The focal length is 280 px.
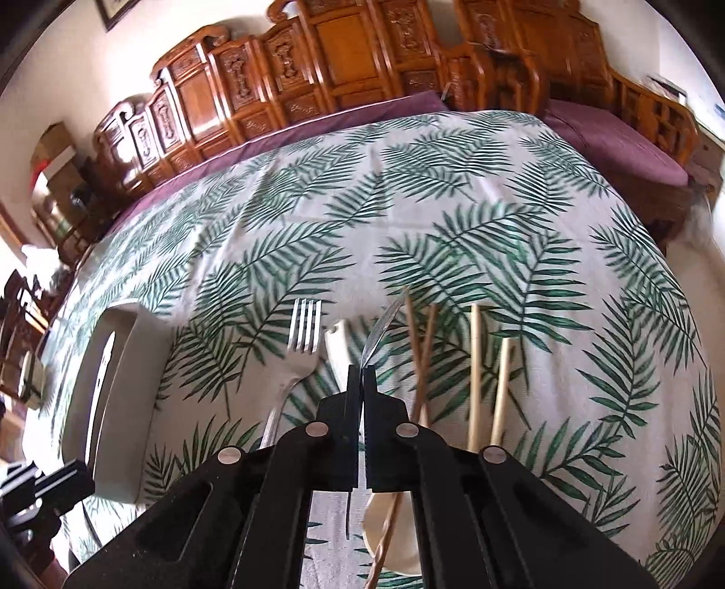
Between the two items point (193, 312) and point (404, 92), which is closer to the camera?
point (193, 312)

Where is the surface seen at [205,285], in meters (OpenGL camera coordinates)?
(-0.175, 0.023, -0.280)

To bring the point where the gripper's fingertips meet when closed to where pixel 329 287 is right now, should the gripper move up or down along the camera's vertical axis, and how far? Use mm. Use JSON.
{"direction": "up", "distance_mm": 52}

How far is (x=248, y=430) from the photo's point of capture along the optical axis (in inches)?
6.84

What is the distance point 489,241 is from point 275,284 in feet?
0.636

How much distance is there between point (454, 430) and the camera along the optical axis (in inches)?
5.70

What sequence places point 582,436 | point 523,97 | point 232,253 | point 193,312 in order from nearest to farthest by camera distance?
point 582,436
point 193,312
point 232,253
point 523,97

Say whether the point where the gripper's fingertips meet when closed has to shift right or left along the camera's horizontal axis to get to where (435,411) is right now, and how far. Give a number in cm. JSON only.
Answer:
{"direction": "right", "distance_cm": 4.3}

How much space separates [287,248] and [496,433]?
245 millimetres

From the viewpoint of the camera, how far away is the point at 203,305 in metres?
0.263

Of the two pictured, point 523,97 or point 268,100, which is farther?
point 268,100

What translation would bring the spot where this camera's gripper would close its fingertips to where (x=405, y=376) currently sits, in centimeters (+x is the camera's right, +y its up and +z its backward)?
(2.7, -0.8, -4.3)

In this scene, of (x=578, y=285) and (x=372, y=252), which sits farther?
(x=372, y=252)

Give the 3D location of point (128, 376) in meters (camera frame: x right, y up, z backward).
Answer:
(-0.209, -0.063, -0.181)

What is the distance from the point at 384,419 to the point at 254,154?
1.003 metres

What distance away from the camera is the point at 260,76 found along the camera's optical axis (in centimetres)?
80.4

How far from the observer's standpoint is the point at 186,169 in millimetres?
1108

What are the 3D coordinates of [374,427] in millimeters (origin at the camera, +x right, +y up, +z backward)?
(4, -38, -82)

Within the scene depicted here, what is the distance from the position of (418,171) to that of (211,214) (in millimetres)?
315

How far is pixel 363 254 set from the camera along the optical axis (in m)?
0.241

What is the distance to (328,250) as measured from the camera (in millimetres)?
256

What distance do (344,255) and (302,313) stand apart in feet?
0.214

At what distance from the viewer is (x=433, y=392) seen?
0.529 feet

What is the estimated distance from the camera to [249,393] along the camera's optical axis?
0.627 feet

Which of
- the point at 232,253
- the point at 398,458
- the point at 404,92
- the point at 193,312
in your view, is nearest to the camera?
the point at 398,458

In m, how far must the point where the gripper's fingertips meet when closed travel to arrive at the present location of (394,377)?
0.049

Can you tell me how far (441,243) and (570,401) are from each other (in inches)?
6.31
